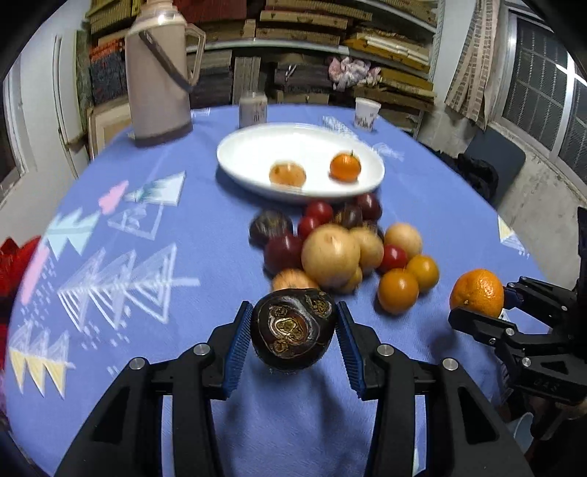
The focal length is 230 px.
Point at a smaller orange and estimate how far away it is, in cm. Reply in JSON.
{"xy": [345, 166], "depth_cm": 29.6}
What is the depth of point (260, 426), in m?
0.116
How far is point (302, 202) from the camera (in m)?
0.255
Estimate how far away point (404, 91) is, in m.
1.164
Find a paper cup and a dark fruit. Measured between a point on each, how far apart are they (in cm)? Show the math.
Paper cup: pixel (365, 108), depth ≈ 49.9 cm
Dark fruit: pixel (292, 323), depth ≈ 10.4 cm
Offset in the image plane ≈ 45.9 cm
Depth offset = 49.9 - 10.4 = 39.5 cm
Distance = √(offset in the image plane² + depth offset²) = √(45.9² + 39.5²) = 60.6 cm
